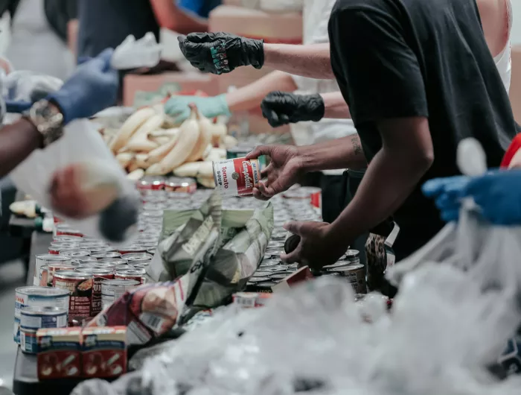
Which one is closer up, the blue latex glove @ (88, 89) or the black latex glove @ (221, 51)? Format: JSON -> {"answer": "blue latex glove"}
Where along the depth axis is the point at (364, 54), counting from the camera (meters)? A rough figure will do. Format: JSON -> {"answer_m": 1.8}
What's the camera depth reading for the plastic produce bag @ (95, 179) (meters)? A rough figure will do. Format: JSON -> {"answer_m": 1.9}
